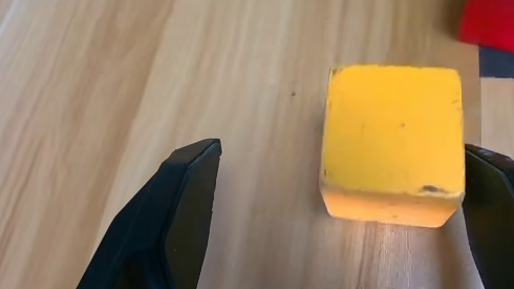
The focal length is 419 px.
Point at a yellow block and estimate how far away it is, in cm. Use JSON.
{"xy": [394, 141], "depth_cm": 11.6}
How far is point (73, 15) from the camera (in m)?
0.21
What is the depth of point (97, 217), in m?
0.16
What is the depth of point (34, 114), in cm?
18.8
